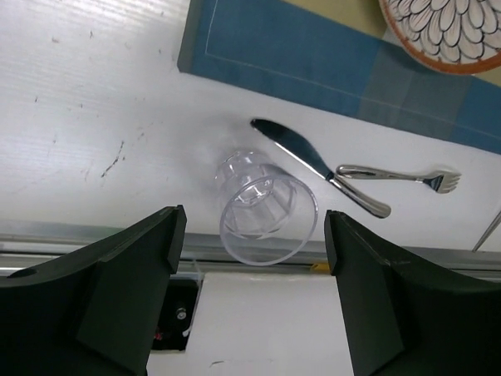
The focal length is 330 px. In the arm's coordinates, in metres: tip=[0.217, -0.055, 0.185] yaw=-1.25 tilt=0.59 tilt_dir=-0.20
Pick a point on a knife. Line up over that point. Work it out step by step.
Knife: at (320, 164)
Spot straight below the gripper: (200, 129)
Error right in the picture ~ 0.127 m
Error up in the picture ~ -0.048 m
Picture right, in the arm's axes = (cos(yaw), sin(yaw)) = (cos(-1.25), sin(-1.25)) = (0.315, -0.949)
Picture up, in the arm's axes = (-sin(yaw), cos(yaw)) = (0.949, 0.315)
Move = error right * picture right + error up * picture up = 0.127 * (0.315, -0.949) + (-0.048) * (0.949, 0.315) = (-0.006, -0.136) m
Goal = tip + move = (0.217, -0.055) + (-0.006, -0.136) = (0.211, -0.191) m
Distance to move = sqrt((-0.006)**2 + (-0.136)**2) = 0.136 m
Lined up already (within 0.02 m)? 0.136 >= 0.02, so no
